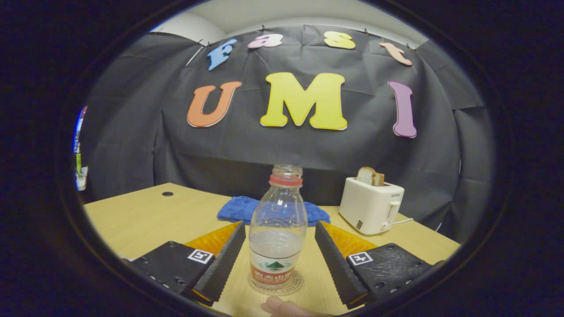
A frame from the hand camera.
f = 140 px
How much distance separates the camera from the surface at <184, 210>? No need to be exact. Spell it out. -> Three hundred fifty-five millimetres.
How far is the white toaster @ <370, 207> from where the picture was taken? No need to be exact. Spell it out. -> Three hundred eight millimetres.
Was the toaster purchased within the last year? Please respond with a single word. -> Unknown
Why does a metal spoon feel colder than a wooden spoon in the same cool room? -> Metal conducts heat away from the hand more quickly than wood does.
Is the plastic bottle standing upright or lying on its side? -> Standing upright
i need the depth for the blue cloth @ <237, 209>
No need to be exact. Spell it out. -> Three hundred seventy-one millimetres.
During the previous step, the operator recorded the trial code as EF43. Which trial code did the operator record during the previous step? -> The code EF43
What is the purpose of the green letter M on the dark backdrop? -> The letter M on the backdrop is yellow, not green.
